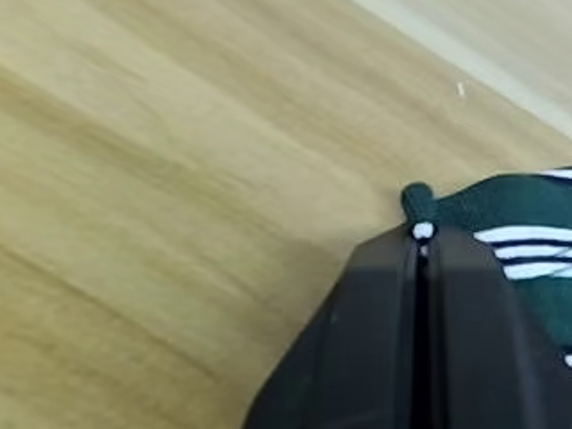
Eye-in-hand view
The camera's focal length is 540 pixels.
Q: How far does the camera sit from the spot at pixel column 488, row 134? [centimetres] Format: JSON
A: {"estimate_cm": 10.9}
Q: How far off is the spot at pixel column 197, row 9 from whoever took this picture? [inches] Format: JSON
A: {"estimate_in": 4.2}
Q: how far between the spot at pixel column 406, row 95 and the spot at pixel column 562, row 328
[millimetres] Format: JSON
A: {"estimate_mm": 55}
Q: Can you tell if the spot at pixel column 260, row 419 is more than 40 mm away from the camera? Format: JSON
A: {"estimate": true}
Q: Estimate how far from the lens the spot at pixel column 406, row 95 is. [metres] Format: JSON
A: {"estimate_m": 0.109}
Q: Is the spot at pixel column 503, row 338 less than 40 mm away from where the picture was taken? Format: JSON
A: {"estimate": false}
